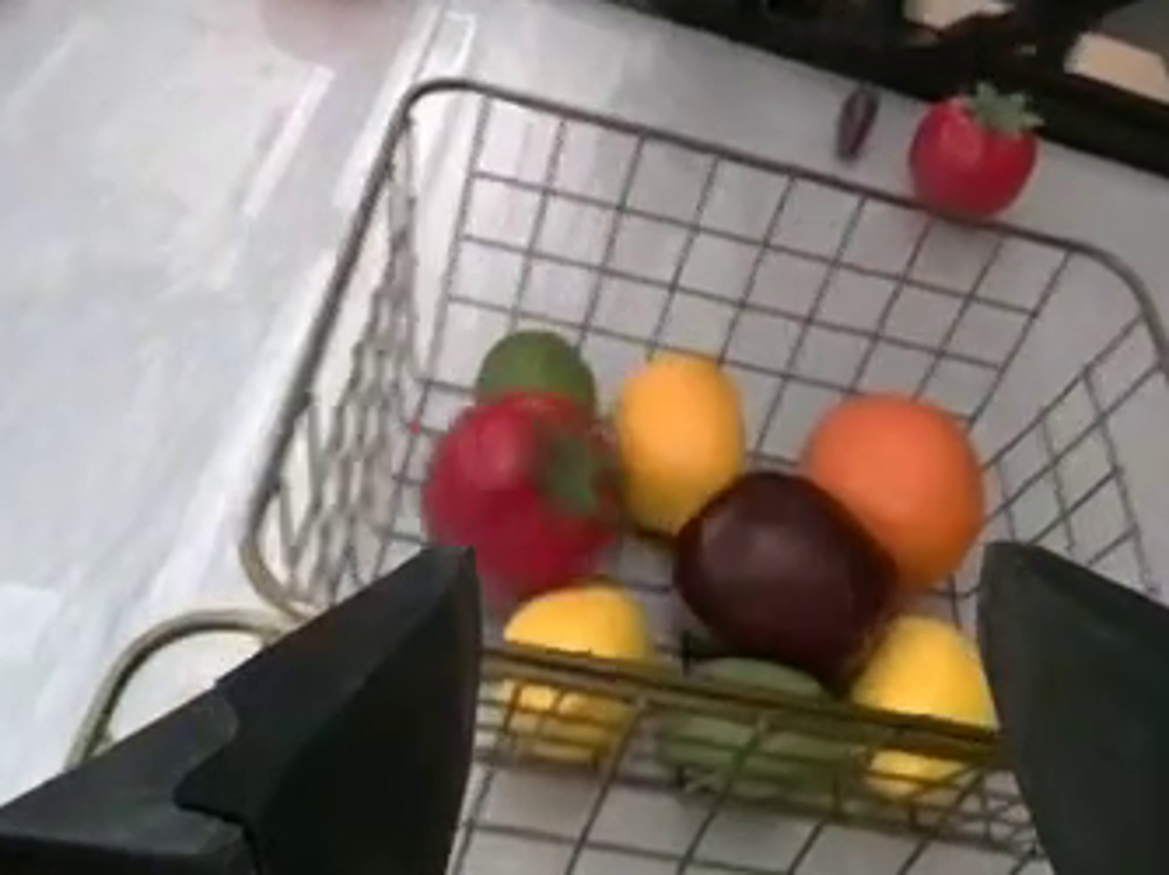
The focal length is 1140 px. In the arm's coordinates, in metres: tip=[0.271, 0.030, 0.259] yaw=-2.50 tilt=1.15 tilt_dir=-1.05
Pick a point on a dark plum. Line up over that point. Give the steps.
Dark plum: at (782, 568)
Going straight down, the gripper lands: below the picture
Gap right in the picture: about 0.096 m
Gap up in the picture: about 0.167 m
Picture right, in the arm's axes = (cos(yaw), sin(yaw)) = (cos(-2.50), sin(-2.50)) = (-0.801, -0.598)
Picture up, in the arm's axes = (-sin(yaw), cos(yaw)) = (0.598, -0.801)
Move = gap right * picture right + gap up * picture up = 0.096 * (-0.801, -0.598) + 0.167 * (0.598, -0.801) = (0.023, -0.191) m
Target = tip + move = (0.271, 0.030) + (0.023, -0.191) = (0.294, -0.161) m
Length of the move = sqrt(0.023^2 + (-0.191)^2) = 0.192 m
Already lined up (within 0.02 m)? 0.192 >= 0.02, so no
